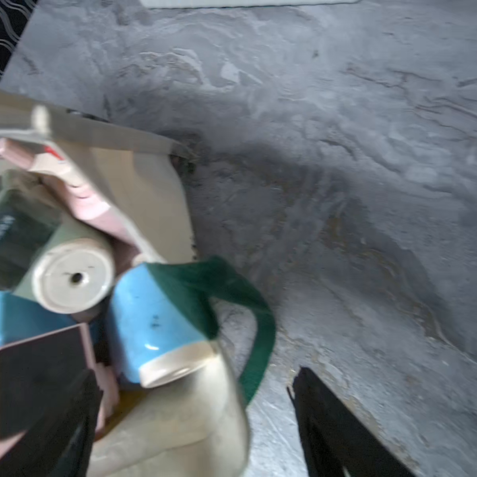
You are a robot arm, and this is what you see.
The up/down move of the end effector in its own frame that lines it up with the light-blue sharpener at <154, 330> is 1.6 in down.
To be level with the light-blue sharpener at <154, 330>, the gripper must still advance 2.6 in.
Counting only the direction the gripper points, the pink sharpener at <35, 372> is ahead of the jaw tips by 1.7 in.
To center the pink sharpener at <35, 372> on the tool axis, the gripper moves 3.8 in to the left and 1.9 in down.
